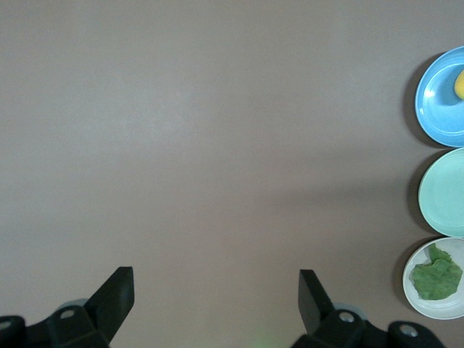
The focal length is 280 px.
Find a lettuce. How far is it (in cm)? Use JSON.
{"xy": [437, 277], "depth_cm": 63.0}
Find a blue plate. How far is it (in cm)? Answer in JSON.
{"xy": [436, 116], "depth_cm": 57.9}
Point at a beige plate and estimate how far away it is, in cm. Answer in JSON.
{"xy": [428, 307], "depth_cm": 64.9}
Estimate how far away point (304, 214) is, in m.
0.627
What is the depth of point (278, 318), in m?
0.671
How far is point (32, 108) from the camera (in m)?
0.599
